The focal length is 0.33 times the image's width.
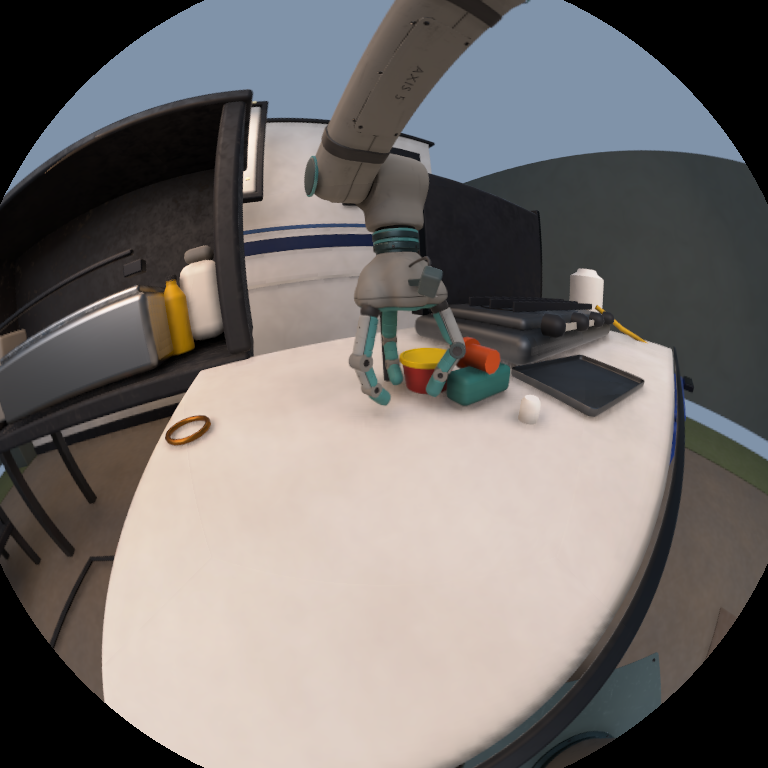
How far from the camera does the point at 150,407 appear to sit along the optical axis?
6.095 feet

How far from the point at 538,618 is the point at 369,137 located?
0.390m

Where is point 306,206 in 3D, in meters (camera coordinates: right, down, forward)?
(-0.775, -1.774, 2.046)

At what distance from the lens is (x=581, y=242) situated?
2310mm

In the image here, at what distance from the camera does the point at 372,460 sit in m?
0.258

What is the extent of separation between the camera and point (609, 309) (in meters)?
2.271

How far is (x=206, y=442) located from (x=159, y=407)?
2637 millimetres

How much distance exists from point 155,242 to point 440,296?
4.457 ft

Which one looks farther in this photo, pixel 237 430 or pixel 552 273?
pixel 552 273

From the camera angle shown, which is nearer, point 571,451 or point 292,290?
point 571,451

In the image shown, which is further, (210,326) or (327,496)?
(210,326)

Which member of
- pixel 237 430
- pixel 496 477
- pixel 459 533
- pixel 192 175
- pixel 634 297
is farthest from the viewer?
pixel 634 297

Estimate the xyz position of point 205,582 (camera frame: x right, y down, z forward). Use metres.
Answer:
(-0.131, 0.146, 0.114)

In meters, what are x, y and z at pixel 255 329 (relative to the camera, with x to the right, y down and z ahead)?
(-1.251, -0.531, 2.236)

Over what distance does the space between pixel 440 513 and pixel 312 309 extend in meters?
2.544

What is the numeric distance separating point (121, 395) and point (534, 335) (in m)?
1.174

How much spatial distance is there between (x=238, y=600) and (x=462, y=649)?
14.5 cm

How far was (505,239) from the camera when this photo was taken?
0.839 m

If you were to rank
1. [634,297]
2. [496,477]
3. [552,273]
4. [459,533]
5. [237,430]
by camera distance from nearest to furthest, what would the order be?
[459,533] → [496,477] → [237,430] → [634,297] → [552,273]

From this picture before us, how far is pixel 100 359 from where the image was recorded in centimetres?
43.7

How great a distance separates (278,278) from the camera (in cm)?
218.5

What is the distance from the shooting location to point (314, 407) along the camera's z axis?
381 mm

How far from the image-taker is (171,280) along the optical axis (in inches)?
25.66
